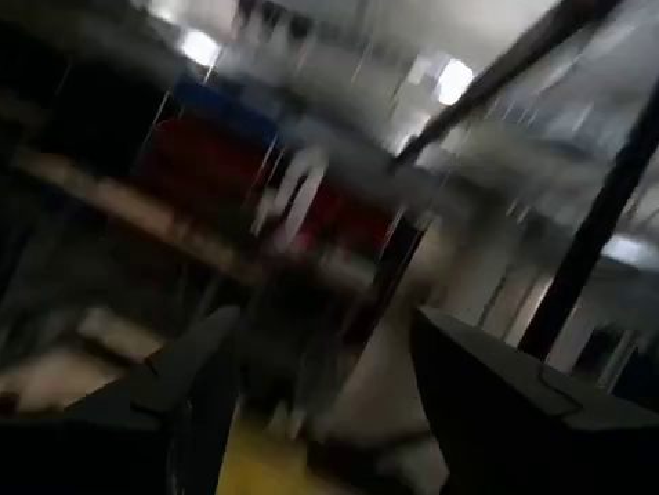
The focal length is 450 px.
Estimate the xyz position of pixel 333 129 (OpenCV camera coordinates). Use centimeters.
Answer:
(2.7, -110.7, 422.6)

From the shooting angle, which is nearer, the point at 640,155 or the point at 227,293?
the point at 640,155

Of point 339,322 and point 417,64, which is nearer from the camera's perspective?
point 339,322

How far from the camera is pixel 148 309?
3.33 meters

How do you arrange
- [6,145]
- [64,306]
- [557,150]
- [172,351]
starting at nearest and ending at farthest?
[172,351], [64,306], [6,145], [557,150]

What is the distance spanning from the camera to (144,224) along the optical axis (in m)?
2.75

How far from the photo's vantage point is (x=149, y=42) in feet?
13.17

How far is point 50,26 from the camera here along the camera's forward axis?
12.662ft

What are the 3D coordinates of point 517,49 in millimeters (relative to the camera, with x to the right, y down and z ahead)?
(879, -936, 2198)

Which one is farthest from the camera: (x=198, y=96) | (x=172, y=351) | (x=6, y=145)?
(x=198, y=96)

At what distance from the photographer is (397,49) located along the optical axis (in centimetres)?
362.4

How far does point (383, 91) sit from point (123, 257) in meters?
2.60

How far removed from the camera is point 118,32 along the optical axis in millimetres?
3965

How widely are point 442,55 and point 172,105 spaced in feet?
7.79

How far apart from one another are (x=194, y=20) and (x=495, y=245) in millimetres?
3701

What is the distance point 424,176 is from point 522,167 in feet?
2.77

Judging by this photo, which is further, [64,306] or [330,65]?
[330,65]

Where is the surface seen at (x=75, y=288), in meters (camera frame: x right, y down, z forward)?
(-1.888, 0.302, 3.143)

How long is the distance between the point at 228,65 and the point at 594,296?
432.3 centimetres

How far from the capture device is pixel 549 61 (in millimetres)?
2152

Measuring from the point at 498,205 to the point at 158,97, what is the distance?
3502mm

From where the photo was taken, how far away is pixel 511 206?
15.643ft

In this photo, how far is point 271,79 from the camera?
13.472ft
